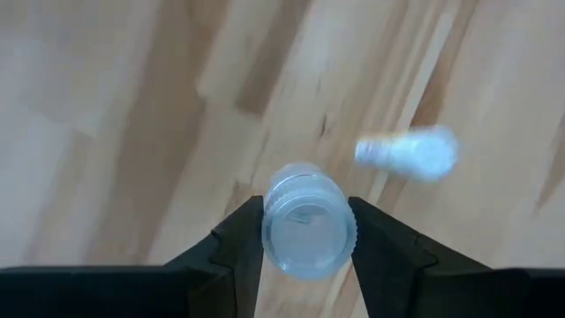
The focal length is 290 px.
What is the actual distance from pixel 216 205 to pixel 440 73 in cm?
16.6

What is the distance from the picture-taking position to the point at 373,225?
80mm

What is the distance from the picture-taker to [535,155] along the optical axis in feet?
0.62

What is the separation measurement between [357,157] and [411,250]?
12.0cm

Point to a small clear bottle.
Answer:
(307, 223)

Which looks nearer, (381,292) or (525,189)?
(381,292)

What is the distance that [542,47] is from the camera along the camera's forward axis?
186mm

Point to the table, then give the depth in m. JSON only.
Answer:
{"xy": [116, 105], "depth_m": 0.171}

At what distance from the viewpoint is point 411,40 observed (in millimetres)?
180

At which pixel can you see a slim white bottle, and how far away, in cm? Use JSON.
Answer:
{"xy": [408, 152], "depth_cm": 11.4}

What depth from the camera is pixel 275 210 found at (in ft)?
0.29

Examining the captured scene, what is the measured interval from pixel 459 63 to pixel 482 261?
134 millimetres

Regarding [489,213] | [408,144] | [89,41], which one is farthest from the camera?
[489,213]

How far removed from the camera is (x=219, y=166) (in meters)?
0.18

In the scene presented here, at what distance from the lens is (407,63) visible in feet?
0.59

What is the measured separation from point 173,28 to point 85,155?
0.09m

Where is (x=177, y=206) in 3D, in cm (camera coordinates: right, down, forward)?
(-6.7, 2.8, 17.7)

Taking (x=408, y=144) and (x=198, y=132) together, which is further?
(x=198, y=132)

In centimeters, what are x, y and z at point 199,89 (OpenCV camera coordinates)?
(-5.2, -4.4, 17.4)

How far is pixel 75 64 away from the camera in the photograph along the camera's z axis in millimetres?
168
